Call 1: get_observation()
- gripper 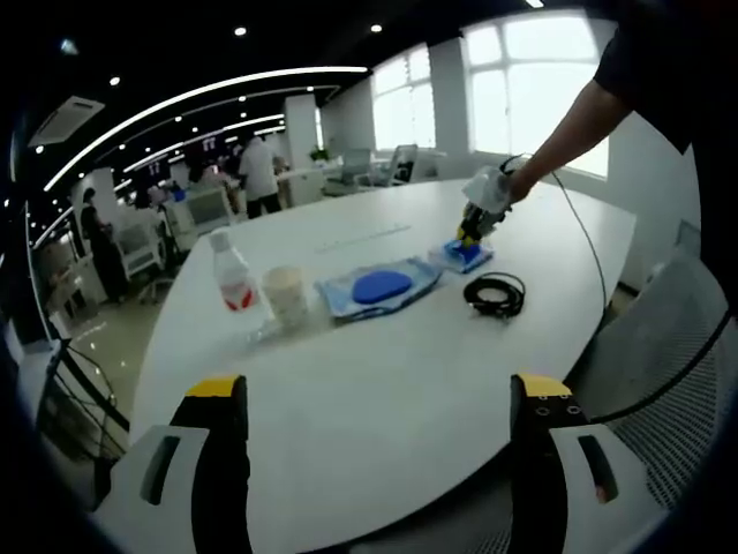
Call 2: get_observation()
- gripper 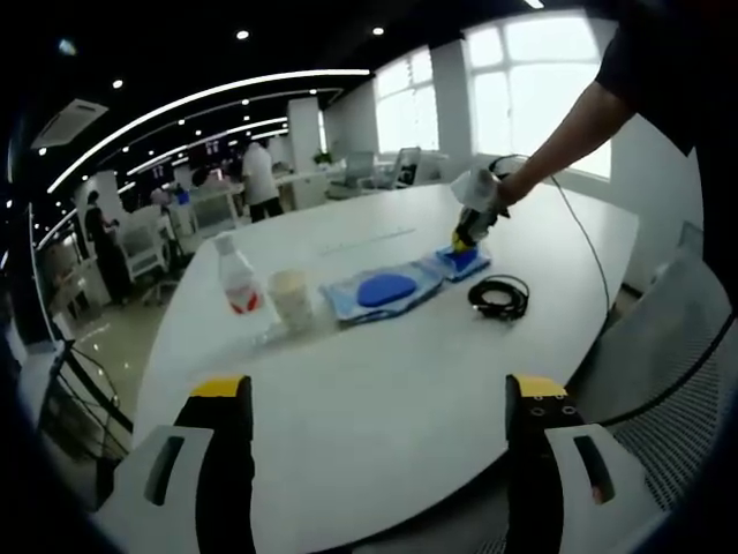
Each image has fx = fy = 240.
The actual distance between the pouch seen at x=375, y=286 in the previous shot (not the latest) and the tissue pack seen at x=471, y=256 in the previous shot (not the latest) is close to 0.221 meters.
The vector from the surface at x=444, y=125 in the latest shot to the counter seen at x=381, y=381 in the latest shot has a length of 3.318 meters.
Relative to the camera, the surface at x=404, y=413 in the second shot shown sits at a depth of 0.232 meters.
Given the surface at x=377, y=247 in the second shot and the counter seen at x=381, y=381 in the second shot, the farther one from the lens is the surface at x=377, y=247 in the second shot.
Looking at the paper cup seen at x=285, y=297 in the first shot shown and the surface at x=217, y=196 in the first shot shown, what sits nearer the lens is the paper cup seen at x=285, y=297 in the first shot shown.
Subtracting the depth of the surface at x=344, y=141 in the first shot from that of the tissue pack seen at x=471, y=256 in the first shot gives -4.666 meters.
